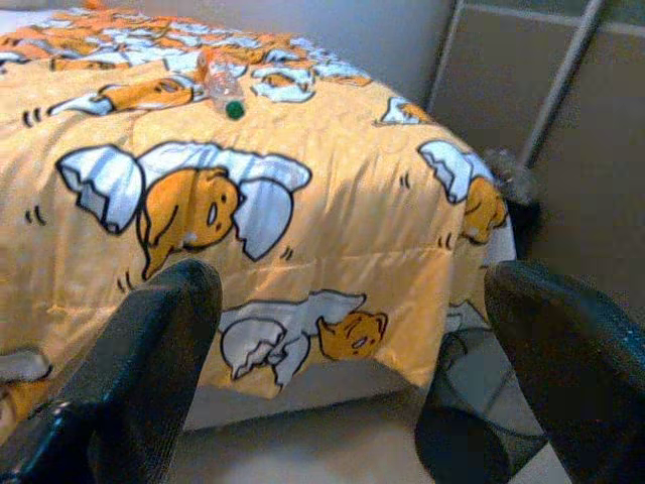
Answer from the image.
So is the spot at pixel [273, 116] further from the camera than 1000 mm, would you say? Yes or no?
No
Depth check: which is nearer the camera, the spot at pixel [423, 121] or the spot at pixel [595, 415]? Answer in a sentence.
The closer one is the spot at pixel [595, 415].
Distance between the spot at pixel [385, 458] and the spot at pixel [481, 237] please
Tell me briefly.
Just about 484 mm.
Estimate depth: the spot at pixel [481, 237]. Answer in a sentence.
That's 684 mm.
